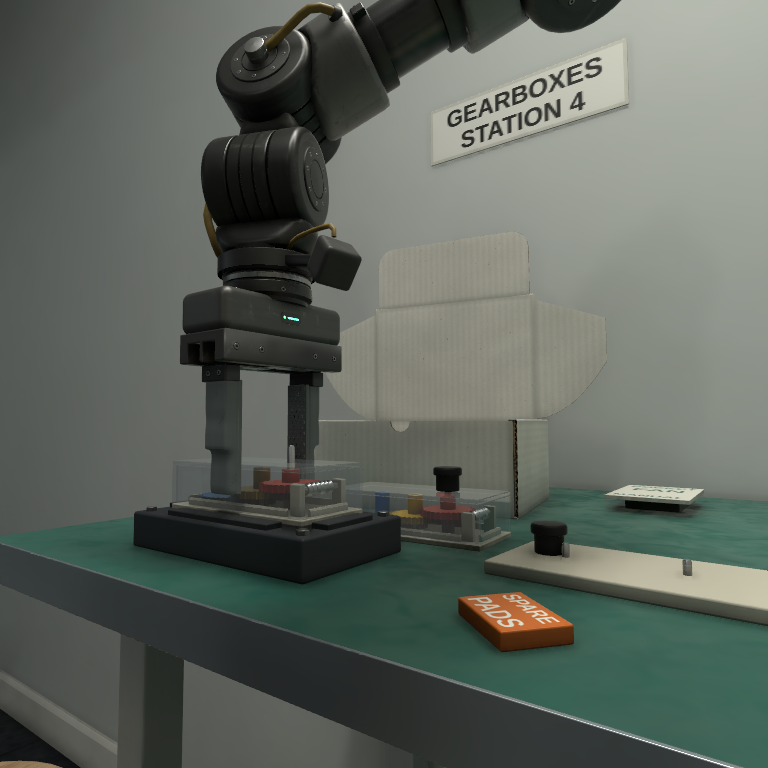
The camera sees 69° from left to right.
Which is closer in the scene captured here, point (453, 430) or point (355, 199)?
point (453, 430)

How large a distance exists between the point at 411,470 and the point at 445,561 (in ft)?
0.655

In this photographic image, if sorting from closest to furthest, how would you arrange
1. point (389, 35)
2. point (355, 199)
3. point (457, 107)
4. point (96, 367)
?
point (389, 35) → point (457, 107) → point (355, 199) → point (96, 367)

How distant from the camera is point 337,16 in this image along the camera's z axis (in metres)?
0.389

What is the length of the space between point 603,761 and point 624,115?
774 mm

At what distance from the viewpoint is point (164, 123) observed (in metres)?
1.371

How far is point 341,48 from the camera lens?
0.391 meters

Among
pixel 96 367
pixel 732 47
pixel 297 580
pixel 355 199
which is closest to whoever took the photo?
pixel 297 580

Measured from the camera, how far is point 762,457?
62.4 cm

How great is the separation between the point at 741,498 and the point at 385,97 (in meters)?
0.572

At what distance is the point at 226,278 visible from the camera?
38.5 centimetres

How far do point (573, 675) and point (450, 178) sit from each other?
808 millimetres

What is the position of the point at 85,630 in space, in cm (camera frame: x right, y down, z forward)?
(-78.1, 64.5, 146.4)

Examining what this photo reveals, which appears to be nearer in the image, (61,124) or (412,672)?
(412,672)

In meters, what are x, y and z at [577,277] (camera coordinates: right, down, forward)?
(0.261, -0.144, 0.756)

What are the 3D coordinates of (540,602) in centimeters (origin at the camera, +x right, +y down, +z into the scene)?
(7.7, 10.7, 27.5)

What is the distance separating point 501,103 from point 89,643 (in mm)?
1563

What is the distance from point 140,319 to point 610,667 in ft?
4.576

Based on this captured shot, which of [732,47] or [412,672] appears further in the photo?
[732,47]

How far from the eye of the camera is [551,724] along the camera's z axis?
171mm

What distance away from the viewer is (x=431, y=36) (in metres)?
0.403

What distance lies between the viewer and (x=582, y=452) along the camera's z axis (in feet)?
2.428

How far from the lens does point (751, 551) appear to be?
381mm
